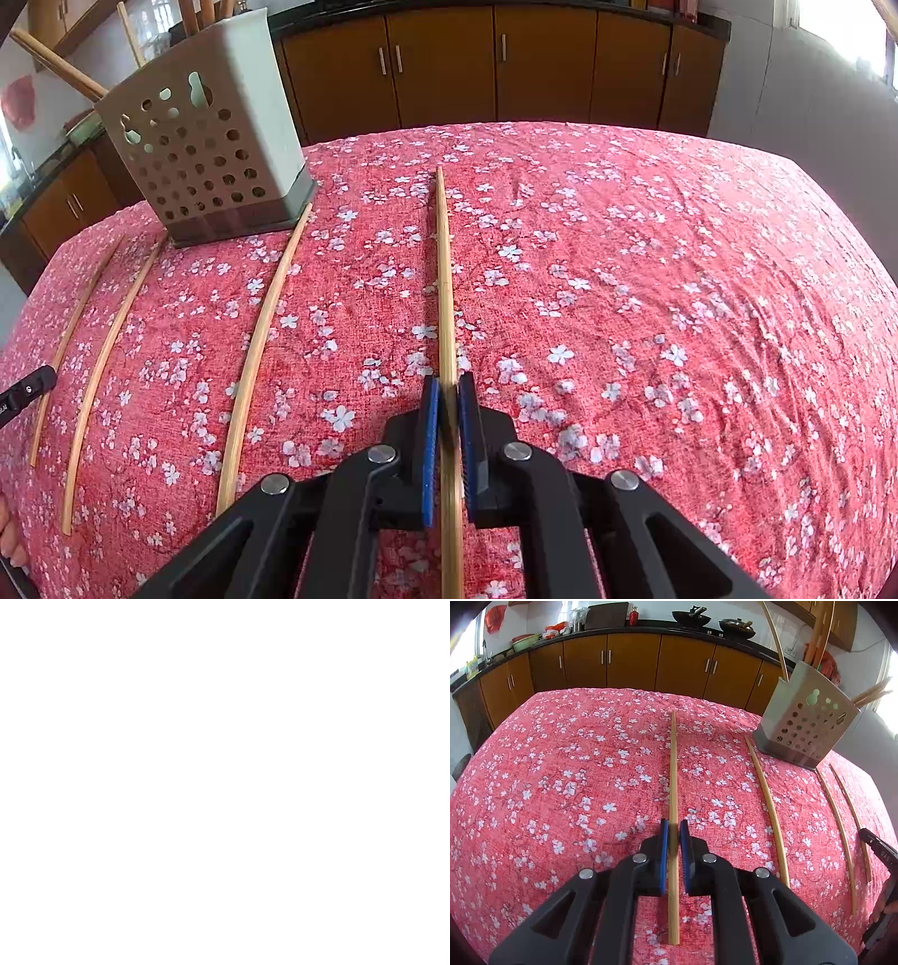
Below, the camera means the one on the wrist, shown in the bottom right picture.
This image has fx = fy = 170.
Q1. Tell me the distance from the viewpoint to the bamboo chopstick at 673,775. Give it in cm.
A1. 16.0 cm

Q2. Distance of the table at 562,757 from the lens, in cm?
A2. 15.4 cm

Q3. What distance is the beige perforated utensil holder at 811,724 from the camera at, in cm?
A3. 16.3 cm

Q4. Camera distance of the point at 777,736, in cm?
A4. 19.3 cm

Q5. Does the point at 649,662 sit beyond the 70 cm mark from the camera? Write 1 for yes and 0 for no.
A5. 1

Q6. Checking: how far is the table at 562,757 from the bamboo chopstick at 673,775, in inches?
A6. 4.7 in

